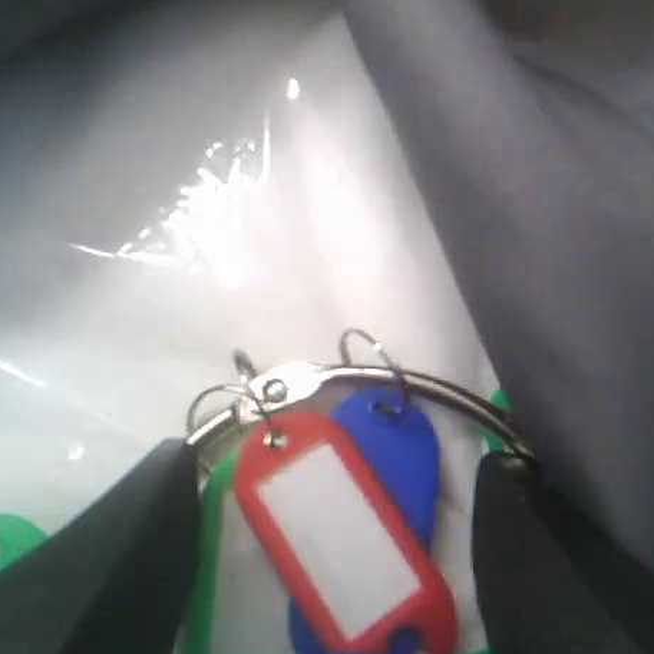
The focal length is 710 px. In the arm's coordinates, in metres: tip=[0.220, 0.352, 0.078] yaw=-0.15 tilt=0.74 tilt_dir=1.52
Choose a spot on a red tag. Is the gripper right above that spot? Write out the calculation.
Red tag: at (334, 538)
Spot straight below the gripper: (336, 502)
Gap right in the picture ≈ 0.001 m
Gap up in the picture ≈ -0.007 m
Picture right, in the arm's axes = (cos(yaw), sin(yaw)) = (cos(-0.15), sin(-0.15)) = (0.989, -0.149)
Picture up, in the arm's axes = (-sin(yaw), cos(yaw)) = (0.149, 0.989)
Move = gap right * picture right + gap up * picture up = 0.001 * (0.989, -0.149) + (-0.007) * (0.149, 0.989) = (0.000, -0.007) m
Goal = tip + move = (0.220, 0.352) + (0.000, -0.007) = (0.220, 0.345) m
Length of the move = sqrt(0.000^2 + (-0.007)^2) = 0.007 m
Lined up (within 0.02 m)? 0.007 < 0.02, so yes
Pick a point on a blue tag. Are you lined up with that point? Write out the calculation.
Blue tag: at (399, 452)
Spot straight below the gripper: (336, 502)
Gap right in the picture ≈ 0.011 m
Gap up in the picture ≈ 0.008 m
Picture right, in the arm's axes = (cos(yaw), sin(yaw)) = (cos(-0.15), sin(-0.15)) = (0.989, -0.149)
Picture up, in the arm's axes = (-sin(yaw), cos(yaw)) = (0.149, 0.989)
Move = gap right * picture right + gap up * picture up = 0.011 * (0.989, -0.149) + 0.008 * (0.149, 0.989) = (0.012, 0.006) m
Goal = tip + move = (0.220, 0.352) + (0.012, 0.006) = (0.232, 0.358) m
Length of the move = sqrt(0.012^2 + 0.006^2) = 0.013 m
Lined up (within 0.02 m)? 0.013 < 0.02, so yes
